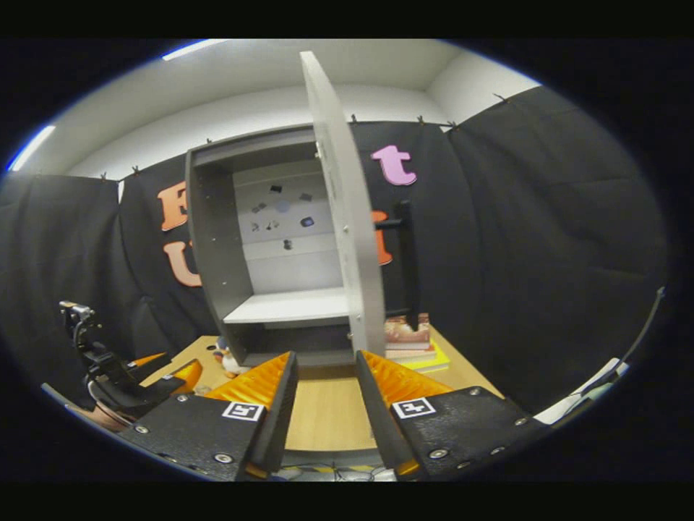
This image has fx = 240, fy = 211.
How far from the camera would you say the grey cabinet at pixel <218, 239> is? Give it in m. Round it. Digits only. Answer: 0.68
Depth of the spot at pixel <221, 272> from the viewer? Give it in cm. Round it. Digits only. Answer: 68
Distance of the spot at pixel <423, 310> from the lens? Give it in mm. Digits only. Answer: 1142
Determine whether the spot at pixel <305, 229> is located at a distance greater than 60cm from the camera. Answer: yes
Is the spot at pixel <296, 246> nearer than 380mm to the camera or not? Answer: no
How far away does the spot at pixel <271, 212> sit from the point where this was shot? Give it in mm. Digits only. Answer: 888
